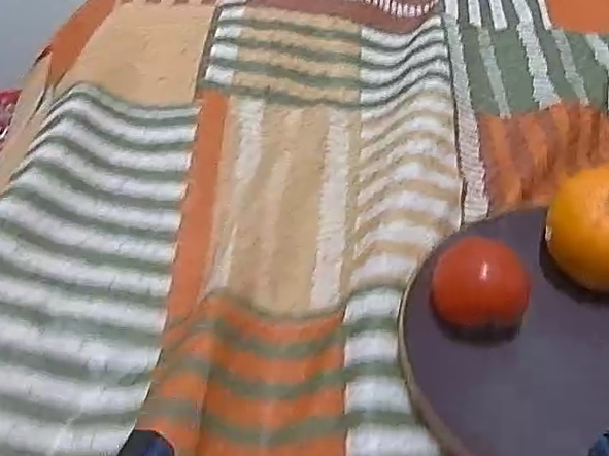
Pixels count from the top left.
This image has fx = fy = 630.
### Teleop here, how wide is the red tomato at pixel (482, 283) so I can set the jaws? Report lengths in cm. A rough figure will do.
5 centimetres

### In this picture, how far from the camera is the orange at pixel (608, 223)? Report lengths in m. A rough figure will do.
0.30 metres

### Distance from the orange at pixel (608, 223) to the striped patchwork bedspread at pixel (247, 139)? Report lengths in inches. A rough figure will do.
10 inches

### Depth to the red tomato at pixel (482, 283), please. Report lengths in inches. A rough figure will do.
12 inches

